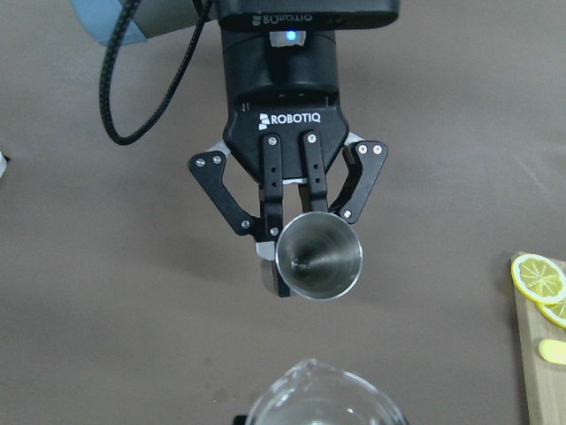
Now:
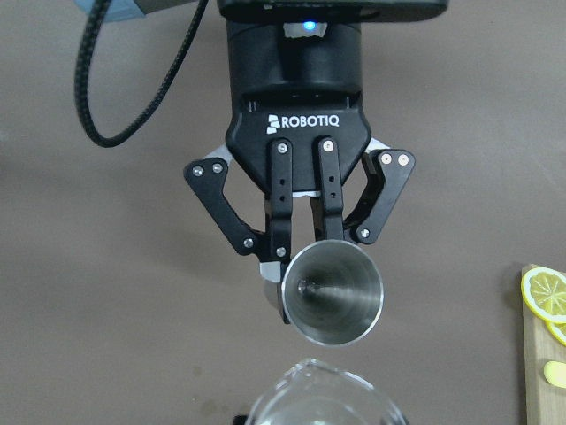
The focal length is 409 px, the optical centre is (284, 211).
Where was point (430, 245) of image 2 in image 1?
[422, 239]
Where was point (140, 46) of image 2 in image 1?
[143, 71]
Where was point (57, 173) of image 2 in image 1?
[70, 186]
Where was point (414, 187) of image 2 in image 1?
[404, 187]
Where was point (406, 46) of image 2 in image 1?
[389, 62]
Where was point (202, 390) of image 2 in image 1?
[212, 379]
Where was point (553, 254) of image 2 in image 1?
[540, 243]
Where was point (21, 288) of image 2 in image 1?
[38, 290]
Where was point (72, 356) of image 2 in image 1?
[88, 351]
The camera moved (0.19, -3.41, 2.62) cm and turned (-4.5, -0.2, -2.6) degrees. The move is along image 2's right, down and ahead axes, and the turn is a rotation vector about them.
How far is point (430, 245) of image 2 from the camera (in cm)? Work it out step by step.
Match in image 1: (422, 239)
Lens distortion: small
With the camera's turn undone = (422, 239) rotated by (4.5, 0.2, 2.6) degrees = (423, 213)
Shift in y = 213 - 245 = -32 px
Pixels from centre = 213 - 211 = 2 px
Depth = (focal length · move down - pixels from centre · move ahead) / shift = (409 · (-3.41) - 2 · 2.62) / (-32) = (-1394.69 - 5.24) / (-32) = -1399.93 / (-32) = 43.7 cm
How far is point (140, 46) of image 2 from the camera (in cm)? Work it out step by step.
Match in image 1: (143, 71)
Lens distortion: small
With the camera's turn undone = (143, 71) rotated by (4.5, 0.2, 2.6) degrees = (148, 28)
Shift in y = 28 - 46 = -18 px
Pixels from centre = 28 - 211 = -183 px
Depth = (focal length · move down - pixels from centre · move ahead) / shift = (409 · (-3.41) - (-183) · 2.62) / (-18) = (-1394.69 - (-479.46)) / (-18) = -915.23 / (-18) = 50.8 cm
